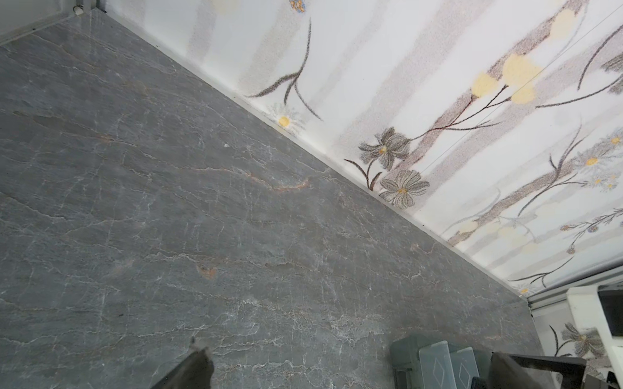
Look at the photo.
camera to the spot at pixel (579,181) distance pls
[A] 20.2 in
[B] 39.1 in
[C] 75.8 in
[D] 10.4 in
A
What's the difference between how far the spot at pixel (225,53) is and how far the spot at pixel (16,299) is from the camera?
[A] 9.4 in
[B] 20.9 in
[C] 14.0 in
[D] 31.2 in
A
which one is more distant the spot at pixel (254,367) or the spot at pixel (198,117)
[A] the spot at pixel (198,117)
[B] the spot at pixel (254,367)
A
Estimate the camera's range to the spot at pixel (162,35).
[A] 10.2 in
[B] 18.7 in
B
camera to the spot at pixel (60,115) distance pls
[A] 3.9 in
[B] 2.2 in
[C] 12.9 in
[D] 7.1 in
C
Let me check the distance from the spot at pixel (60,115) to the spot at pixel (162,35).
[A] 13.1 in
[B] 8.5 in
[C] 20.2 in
B
